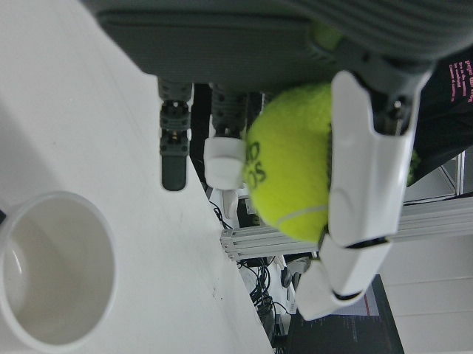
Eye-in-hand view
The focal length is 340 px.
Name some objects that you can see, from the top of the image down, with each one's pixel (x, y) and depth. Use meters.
- white cup: [58, 261]; 0.257 m
- black monitor: [367, 326]; 1.037 m

